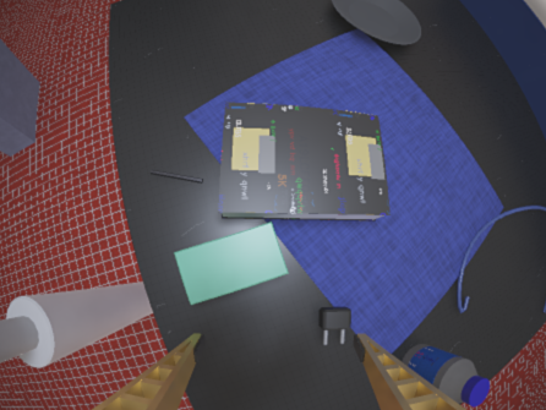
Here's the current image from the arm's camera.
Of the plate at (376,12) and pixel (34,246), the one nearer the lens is the plate at (376,12).
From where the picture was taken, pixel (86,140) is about 122.0 centimetres away.
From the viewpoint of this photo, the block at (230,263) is 25.1 centimetres away.
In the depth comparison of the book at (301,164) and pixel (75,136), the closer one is the book at (301,164).
